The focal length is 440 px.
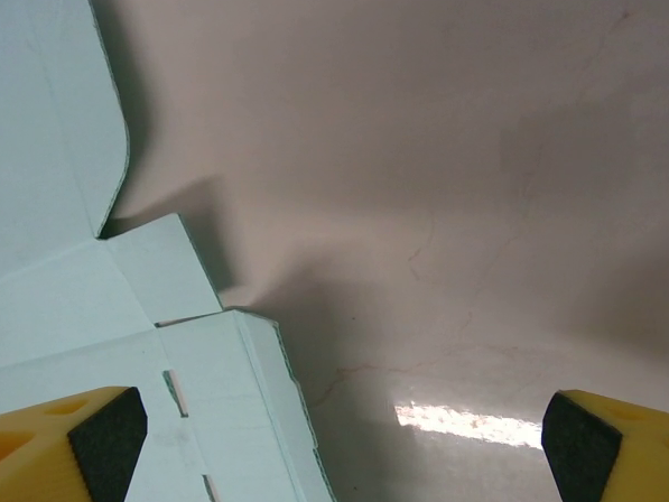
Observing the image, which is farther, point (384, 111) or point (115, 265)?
point (115, 265)

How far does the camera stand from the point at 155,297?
16.6cm

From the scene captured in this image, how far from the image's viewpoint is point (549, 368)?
0.112 meters

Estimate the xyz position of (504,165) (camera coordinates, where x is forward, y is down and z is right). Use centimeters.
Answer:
(10.7, -2.1, 4.2)

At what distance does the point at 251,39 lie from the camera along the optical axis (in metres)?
0.130

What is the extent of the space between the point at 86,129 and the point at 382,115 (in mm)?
118

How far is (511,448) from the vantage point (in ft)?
0.393

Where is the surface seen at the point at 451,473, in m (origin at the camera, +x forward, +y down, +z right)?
(0.129, 0.066, 0.035)

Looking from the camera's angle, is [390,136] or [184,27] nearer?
[390,136]

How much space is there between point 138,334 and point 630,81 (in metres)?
0.179

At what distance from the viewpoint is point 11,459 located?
6.3cm

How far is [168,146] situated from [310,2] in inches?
2.67

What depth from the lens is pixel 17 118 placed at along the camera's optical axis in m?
0.183

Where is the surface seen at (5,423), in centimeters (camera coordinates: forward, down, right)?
(7.4, 2.9, -5.6)

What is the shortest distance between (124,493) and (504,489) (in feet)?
0.324

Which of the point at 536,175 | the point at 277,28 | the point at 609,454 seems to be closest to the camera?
the point at 609,454

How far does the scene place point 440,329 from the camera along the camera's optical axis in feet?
0.402

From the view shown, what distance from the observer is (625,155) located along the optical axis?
0.096m

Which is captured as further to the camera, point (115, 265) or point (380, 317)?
point (115, 265)

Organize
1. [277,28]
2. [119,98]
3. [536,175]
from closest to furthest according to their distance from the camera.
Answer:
1. [536,175]
2. [277,28]
3. [119,98]

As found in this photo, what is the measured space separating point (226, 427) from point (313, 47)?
13.5 centimetres

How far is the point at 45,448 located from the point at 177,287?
3.81 inches

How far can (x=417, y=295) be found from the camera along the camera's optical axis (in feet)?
0.405
